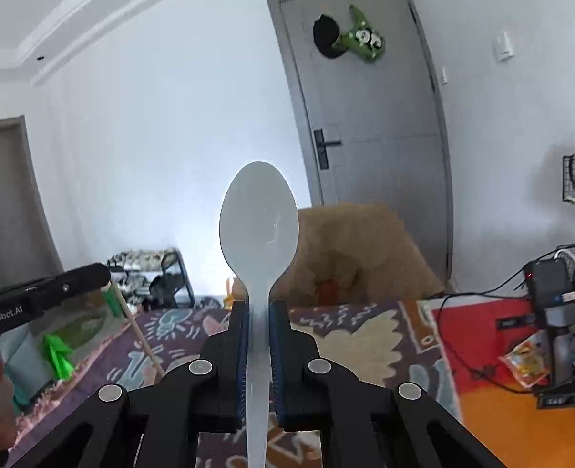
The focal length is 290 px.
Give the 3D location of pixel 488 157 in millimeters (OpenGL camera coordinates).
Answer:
(874, 321, -1015)

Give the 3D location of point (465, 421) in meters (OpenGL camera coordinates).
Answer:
(0.244, -0.244, -0.277)

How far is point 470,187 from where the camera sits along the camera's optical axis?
1292mm

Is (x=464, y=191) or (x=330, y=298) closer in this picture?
(x=330, y=298)

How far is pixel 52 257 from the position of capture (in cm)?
218.1

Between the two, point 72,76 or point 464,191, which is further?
point 72,76

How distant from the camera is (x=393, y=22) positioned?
1326mm

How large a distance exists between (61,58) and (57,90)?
344 millimetres

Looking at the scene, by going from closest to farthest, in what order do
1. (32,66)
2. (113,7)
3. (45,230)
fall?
(113,7) → (32,66) → (45,230)

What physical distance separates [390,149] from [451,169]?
400mm

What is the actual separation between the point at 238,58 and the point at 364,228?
1444 millimetres

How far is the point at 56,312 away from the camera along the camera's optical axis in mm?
2202

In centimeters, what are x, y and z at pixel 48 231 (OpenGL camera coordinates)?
(-229.9, 2.5, -216.2)

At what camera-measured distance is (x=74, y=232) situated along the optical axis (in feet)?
7.54

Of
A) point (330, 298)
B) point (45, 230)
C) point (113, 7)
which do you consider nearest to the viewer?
point (330, 298)

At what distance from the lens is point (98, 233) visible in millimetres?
2226

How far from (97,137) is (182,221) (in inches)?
40.96

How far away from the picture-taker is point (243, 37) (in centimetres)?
152.0

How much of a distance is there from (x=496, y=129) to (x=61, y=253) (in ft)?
11.44

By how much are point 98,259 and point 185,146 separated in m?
1.46

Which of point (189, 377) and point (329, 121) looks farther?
point (329, 121)

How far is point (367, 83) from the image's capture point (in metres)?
1.50

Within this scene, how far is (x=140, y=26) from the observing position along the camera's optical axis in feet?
5.11
